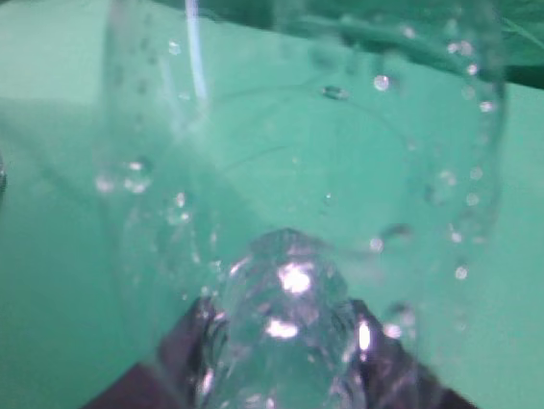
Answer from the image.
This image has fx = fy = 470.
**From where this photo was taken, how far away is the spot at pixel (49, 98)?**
17.6 in or so.

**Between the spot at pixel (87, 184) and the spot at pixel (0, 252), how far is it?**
Best guess: 2.9 in.

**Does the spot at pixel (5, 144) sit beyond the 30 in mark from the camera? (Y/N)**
N.

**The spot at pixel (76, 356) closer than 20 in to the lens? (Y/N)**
Y.

